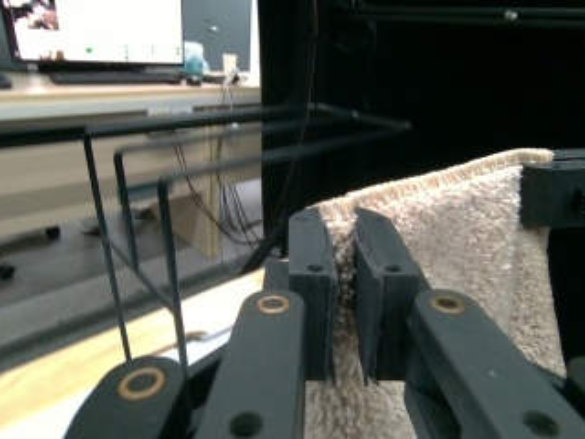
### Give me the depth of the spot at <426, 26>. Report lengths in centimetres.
116.3 centimetres

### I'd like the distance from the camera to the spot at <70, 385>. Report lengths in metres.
0.401 metres

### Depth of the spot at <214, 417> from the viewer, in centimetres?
4.6 centimetres

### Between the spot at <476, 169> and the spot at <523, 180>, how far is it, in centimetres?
2.3 centimetres

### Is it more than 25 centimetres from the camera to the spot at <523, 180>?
No

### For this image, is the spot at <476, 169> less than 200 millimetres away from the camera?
Yes

